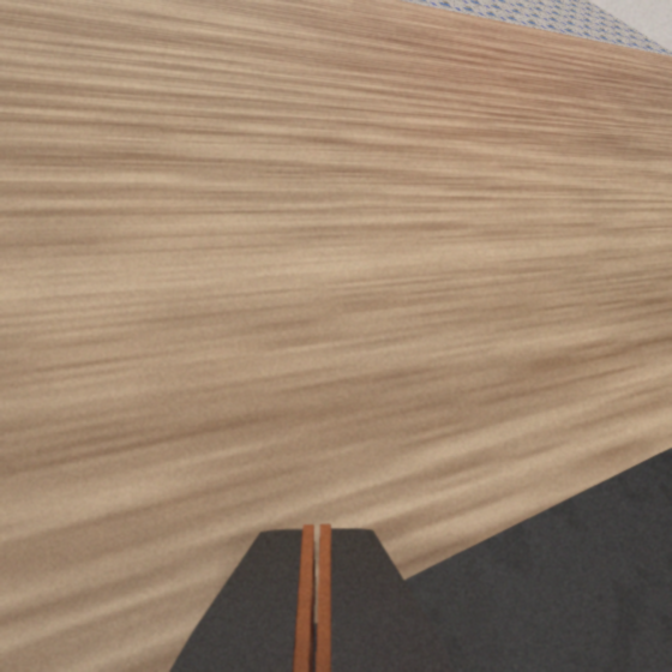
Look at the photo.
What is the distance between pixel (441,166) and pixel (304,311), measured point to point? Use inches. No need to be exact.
About 5 inches.
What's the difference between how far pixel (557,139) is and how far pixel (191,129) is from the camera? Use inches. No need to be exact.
About 4 inches.
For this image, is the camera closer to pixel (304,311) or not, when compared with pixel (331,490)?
No.
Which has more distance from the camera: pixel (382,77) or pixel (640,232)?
Pixel (382,77).
